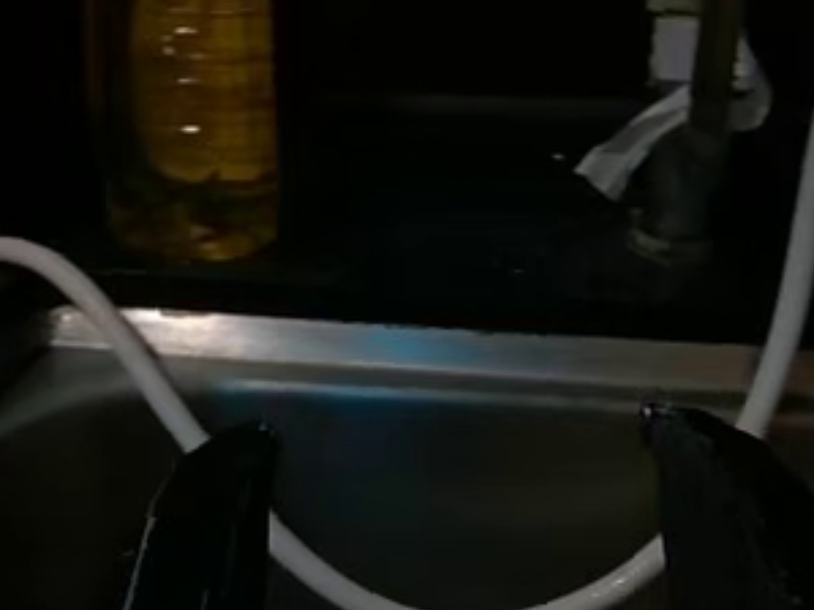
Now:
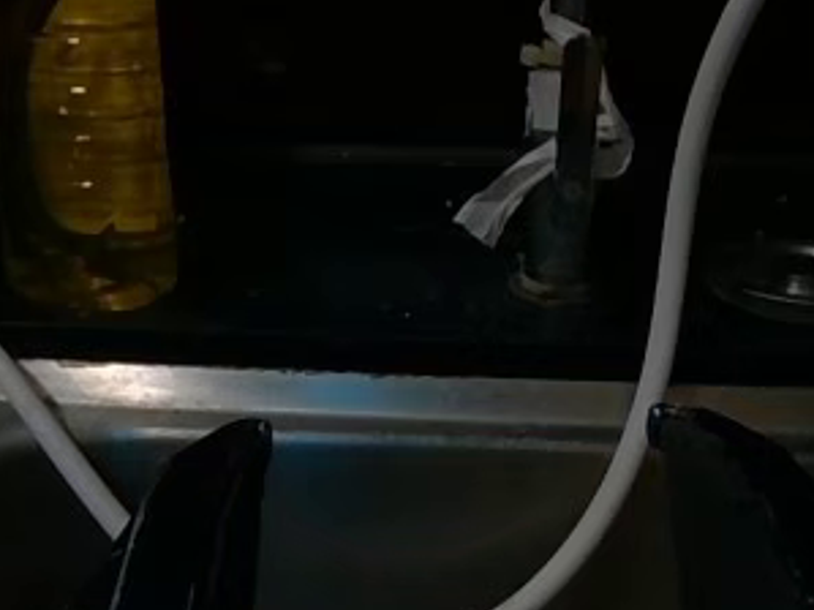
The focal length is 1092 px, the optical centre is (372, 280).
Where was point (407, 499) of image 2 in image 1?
[516, 461]
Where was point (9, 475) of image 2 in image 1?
[112, 423]
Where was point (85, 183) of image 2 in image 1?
[189, 129]
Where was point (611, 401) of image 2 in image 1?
[734, 365]
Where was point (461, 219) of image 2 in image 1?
[583, 170]
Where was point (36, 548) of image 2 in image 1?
[137, 499]
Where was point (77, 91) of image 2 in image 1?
[182, 31]
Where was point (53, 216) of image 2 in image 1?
[154, 162]
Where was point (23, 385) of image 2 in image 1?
[125, 334]
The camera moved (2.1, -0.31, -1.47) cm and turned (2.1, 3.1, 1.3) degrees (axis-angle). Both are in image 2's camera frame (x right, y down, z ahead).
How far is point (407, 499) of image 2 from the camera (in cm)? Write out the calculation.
Same point in image 1: (516, 461)
Lens distortion: small
Corrected for the turn = (516, 461) rotated by (-2.1, -3.1, -1.3) degrees = (462, 499)
Disparity in x = 462 - 407 = 55 px
Pixels from centre = 462 - 372 = 90 px
Depth = (focal length × move right - pixels from centre × move ahead) / disparity = (1092 × 2.1 - 90 × (-1.47)) / 55 = (2293.2 - (-132.3)) / 55 = 2425.5 / 55 = 44.1 cm
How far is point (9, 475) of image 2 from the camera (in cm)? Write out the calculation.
Same point in image 1: (112, 423)
Lens distortion: small
Corrected for the turn = (112, 423) rotated by (-2.1, -3.1, -1.3) degrees = (51, 473)
Disparity in x = 51 - 9 = 42 px
Pixels from centre = 51 - 372 = -321 px
Depth = (focal length × move right - pixels from centre × move ahead) / disparity = (1092 × 2.1 - (-321) × (-1.47)) / 42 = (2293.2 - 471.87) / 42 = 1821.33 / 42 = 43.4 cm
